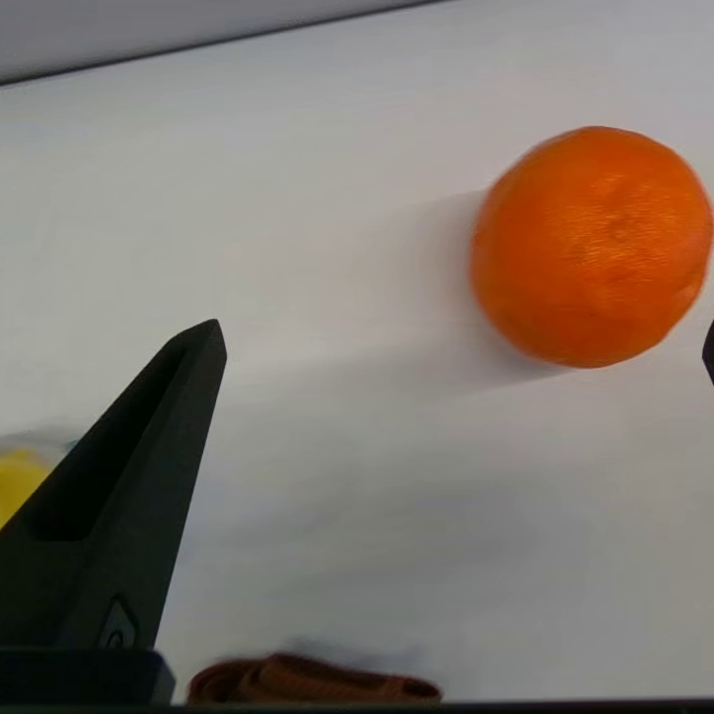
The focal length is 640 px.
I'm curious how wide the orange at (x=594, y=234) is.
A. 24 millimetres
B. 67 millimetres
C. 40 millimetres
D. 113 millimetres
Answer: B
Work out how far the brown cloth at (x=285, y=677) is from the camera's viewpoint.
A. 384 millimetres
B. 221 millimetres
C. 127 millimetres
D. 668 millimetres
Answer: B
